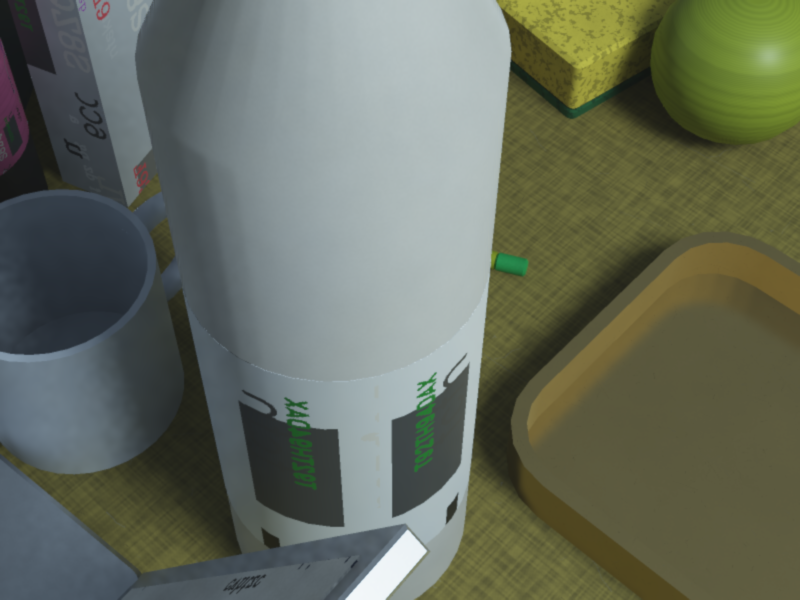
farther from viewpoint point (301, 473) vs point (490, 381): point (490, 381)
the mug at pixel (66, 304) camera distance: 53 cm
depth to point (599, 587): 46 cm
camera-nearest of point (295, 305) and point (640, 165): point (295, 305)
